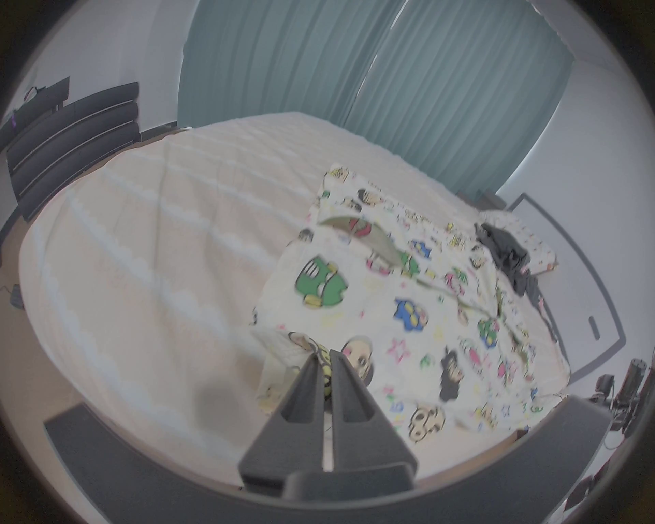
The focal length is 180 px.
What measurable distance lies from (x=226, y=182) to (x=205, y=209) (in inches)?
2.83

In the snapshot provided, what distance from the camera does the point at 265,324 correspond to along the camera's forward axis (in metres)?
0.12

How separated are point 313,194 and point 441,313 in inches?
10.39

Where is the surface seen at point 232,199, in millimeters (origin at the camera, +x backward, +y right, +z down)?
(-204, -120, -80)

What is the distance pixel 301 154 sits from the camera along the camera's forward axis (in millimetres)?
391

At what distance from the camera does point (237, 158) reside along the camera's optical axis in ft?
0.92

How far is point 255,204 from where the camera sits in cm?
21.3

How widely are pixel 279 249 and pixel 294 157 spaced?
0.973 ft

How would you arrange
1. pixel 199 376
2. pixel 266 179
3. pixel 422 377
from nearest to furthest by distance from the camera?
pixel 199 376 → pixel 422 377 → pixel 266 179

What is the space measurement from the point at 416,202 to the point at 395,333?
46.0 cm

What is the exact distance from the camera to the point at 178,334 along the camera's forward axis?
95mm

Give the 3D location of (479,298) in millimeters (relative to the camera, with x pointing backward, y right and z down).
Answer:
(-276, 303, 73)

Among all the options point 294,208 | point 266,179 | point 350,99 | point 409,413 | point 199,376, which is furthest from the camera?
point 350,99

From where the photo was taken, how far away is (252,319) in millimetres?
125

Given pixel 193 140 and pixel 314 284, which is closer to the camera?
pixel 314 284

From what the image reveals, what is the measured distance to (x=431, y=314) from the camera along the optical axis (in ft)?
0.66

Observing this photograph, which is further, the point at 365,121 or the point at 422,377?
the point at 365,121

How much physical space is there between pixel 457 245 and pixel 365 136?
1.31m

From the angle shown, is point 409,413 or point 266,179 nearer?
point 409,413

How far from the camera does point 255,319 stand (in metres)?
0.13

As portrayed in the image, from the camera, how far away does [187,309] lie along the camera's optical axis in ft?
0.35

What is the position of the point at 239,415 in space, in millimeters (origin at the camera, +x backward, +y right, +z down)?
(-82, -55, 97)

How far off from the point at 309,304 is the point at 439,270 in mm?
249
